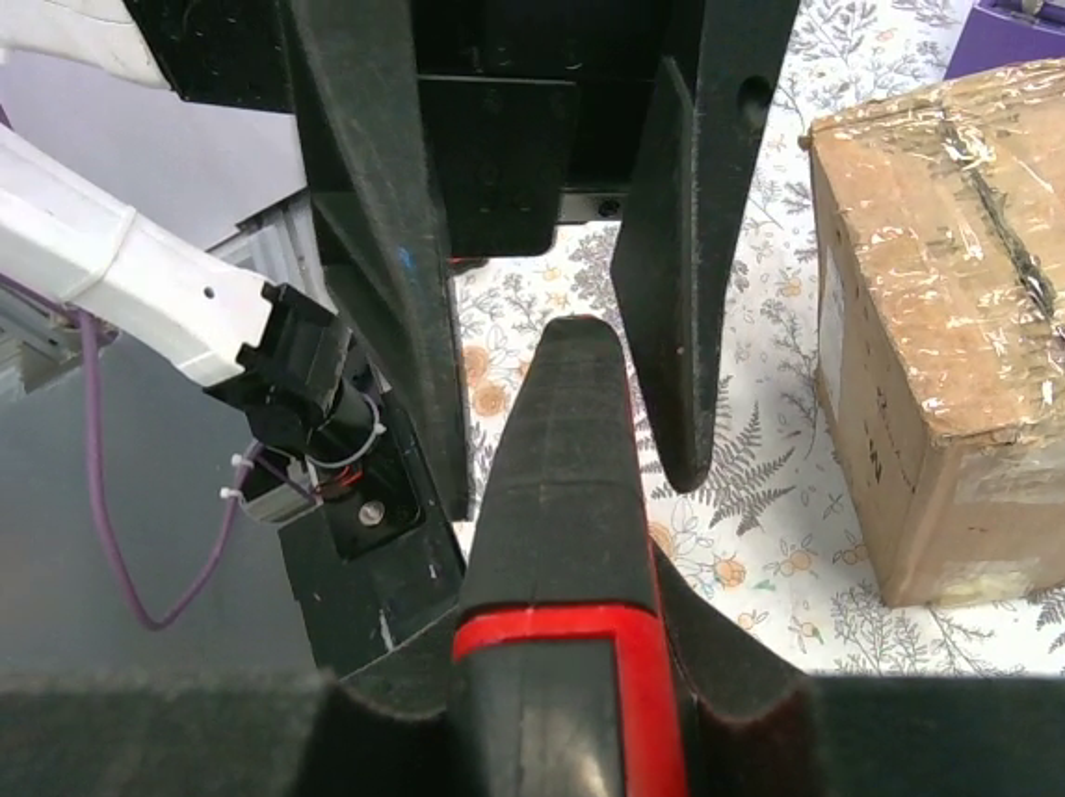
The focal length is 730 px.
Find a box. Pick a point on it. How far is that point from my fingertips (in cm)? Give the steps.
Where the fingertips would meet: at (588, 548), depth ≈ 14.9 cm
Box: at (1006, 251), depth ≈ 26.5 cm
Forward = object depth − fingertip depth = 26.5 − 14.9 = 11.6 cm
Right of the fingertips ≈ 15.2 cm
Down from the fingertips ≈ -9.3 cm
Total distance = √(forward² + right² + down²) = √(11.6² + 15.2² + (-9.3)²) = 21.3 cm
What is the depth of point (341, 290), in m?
0.168
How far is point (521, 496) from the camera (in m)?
0.080
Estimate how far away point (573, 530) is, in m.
0.074
